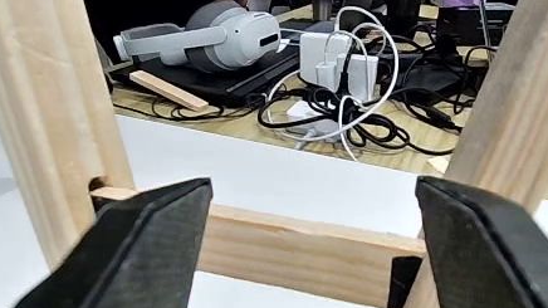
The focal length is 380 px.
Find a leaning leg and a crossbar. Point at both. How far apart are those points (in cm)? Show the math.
Leaning leg: pixel (534, 78), depth ≈ 9.1 cm
Crossbar: pixel (290, 252), depth ≈ 13.5 cm
Difference across the image ≈ 8.0 cm
Depth difference = 13.5 - 9.1 = 4.4 cm
Distance = √(difference across the image² + depth difference²) = √(8.0² + 4.4²) = 9.1 cm
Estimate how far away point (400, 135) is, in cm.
50.0
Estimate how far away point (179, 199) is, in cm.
8.3
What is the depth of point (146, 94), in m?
0.636
